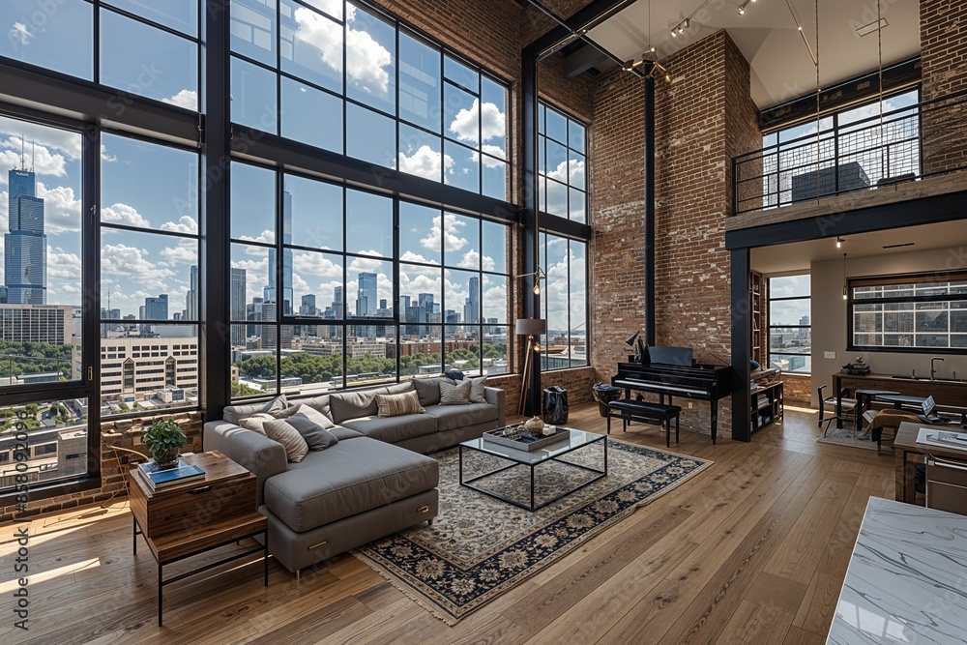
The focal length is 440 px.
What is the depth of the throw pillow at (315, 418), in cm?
423.4
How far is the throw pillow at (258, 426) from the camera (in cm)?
358.4
